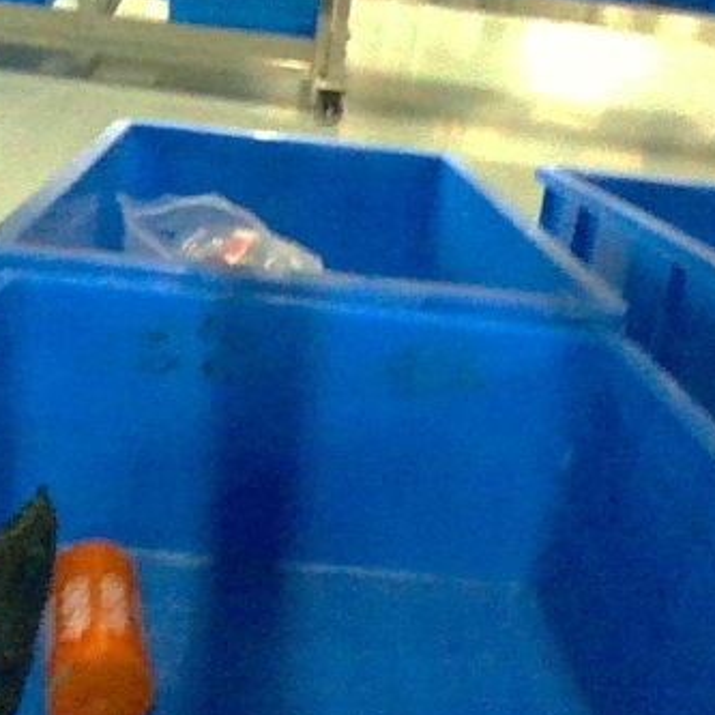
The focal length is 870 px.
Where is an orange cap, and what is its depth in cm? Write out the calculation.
Location: (99, 688)
Edge pixels: (54, 639), (142, 639)
Size in pixels = 142 - 54 = 88 px
Actual size: about 3.7 cm
Distance from the camera = focal length * actual size / size in pixels = 870 * 3.7 / 88 = 36.6 cm
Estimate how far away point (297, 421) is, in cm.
45.4
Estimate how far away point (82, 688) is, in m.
0.357
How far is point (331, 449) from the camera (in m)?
0.460
